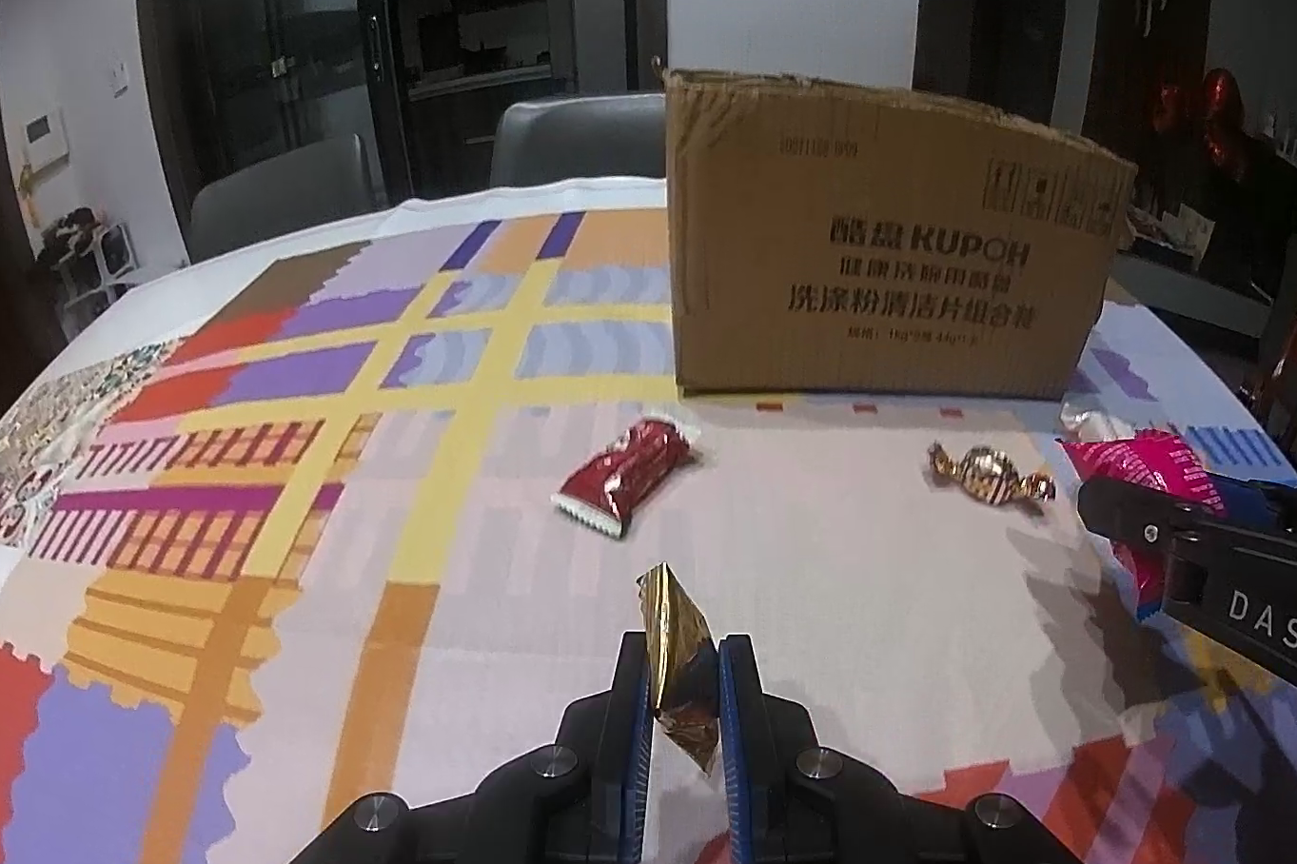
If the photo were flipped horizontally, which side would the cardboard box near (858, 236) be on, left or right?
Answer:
left
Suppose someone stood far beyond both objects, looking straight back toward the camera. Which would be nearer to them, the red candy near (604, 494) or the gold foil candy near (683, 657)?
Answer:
the red candy
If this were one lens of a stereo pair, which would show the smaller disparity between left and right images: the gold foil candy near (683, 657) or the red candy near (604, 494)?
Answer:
the red candy
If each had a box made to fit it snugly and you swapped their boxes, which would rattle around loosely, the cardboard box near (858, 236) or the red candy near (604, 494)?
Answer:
the red candy
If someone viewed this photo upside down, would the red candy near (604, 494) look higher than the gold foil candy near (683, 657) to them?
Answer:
no
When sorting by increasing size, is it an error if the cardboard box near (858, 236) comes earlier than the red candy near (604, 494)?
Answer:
yes
